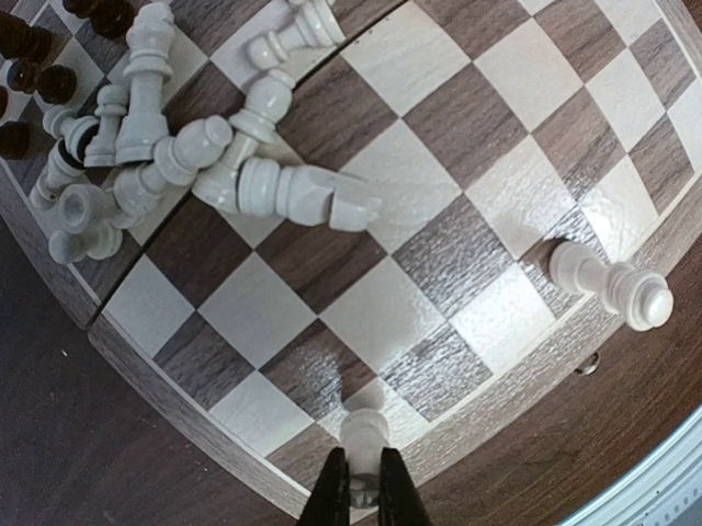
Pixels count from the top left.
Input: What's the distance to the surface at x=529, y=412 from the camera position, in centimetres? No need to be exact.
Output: 16 cm.
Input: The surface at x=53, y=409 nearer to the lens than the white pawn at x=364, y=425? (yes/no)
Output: no
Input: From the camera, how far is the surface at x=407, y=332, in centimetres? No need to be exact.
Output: Its depth is about 12 cm.
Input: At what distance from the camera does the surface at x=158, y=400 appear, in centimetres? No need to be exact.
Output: It's about 13 cm away.
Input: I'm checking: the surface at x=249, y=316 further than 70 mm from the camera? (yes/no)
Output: yes
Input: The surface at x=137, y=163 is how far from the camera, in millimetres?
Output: Estimated at 92 mm.
